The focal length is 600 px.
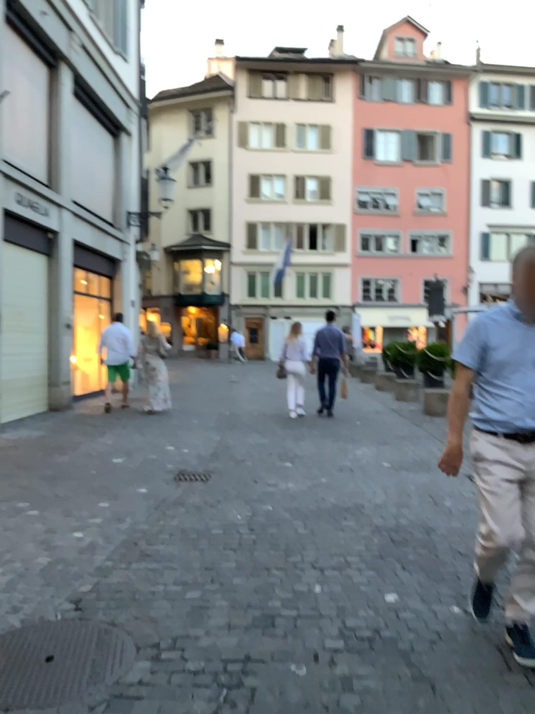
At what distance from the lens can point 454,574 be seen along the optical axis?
330cm

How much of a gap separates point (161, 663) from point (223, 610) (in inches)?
19.4

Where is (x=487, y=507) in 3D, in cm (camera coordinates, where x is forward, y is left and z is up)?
(252, -93, -67)

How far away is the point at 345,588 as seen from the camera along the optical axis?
3.10 meters

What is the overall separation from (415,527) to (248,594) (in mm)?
1541

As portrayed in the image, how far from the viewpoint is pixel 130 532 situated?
4.02 meters

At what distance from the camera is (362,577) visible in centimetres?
324

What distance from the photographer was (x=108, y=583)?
324 cm

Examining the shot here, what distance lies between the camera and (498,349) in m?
2.53

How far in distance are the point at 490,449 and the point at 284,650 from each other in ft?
3.98

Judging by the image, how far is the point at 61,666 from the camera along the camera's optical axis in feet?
8.01

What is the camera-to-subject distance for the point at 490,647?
2.52 m

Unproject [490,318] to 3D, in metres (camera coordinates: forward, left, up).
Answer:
(2.62, -0.99, 0.14)

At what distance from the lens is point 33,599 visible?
10.0 ft

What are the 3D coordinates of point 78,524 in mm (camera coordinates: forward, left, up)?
(4191, 1325, -1232)
